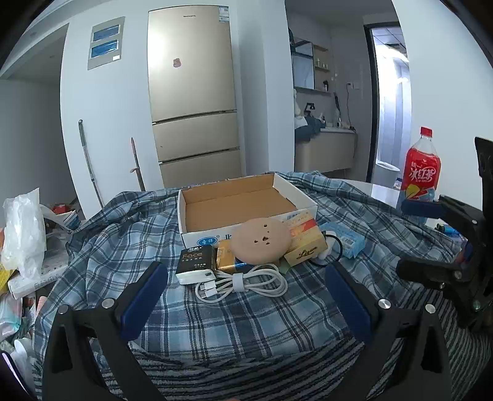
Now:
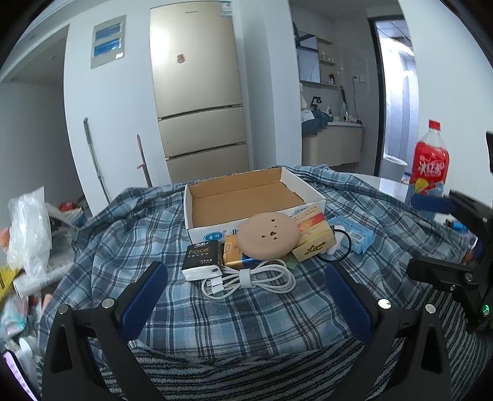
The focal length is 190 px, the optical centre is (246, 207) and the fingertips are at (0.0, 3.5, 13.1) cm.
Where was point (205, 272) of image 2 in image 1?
[199, 276]
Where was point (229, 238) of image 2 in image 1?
[222, 243]
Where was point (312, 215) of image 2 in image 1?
[304, 221]
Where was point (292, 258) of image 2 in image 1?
[284, 263]
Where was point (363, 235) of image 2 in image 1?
[354, 240]
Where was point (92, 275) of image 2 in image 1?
[87, 278]
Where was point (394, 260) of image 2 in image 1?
[385, 264]
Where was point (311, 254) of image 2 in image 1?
[302, 259]
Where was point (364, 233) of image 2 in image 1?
[355, 238]
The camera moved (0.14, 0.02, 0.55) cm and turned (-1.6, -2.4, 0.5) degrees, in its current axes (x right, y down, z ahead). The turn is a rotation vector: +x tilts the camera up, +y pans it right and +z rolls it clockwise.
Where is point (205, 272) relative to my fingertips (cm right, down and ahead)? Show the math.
Match in image 1: (199, 276)
Lens distortion: small
Without the rotation = (199, 276) rotated by (1.6, 2.4, -0.5) degrees = (208, 270)
Disparity in x = 208 - 205 = 3 px, too small to triangulate
Depth ≈ 21.9 cm
Right of the camera ≈ -5.0 cm
Down from the camera ≈ 7.9 cm
Offset = (right, down, depth) - fingertips = (-5.0, 7.9, 21.9) - (0.0, 3.5, 13.1) = (-5.0, 4.4, 8.8) cm
Would closing now pinch that exact spot? no
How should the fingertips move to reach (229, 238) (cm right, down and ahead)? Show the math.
Match in image 1: (222, 243)
Lens distortion: small
Without the rotation = (222, 243) rotated by (1.6, 2.4, -0.5) degrees = (230, 238)
Disparity in x = 230 - 229 = 1 px, too small to triangulate
Depth ≈ 27.8 cm
Right of the camera = (x - centre x) · depth / focal length = (229 - 246) · 27.8 / 190 = -2.5 cm
Down from the camera = (y - centre y) · depth / focal length = (238 - 207) · 27.8 / 190 = 4.5 cm
Offset = (right, down, depth) - fingertips = (-2.5, 4.5, 27.8) - (0.0, 3.5, 13.1) = (-2.5, 1.0, 14.7) cm
Would closing now pinch that exact spot? no
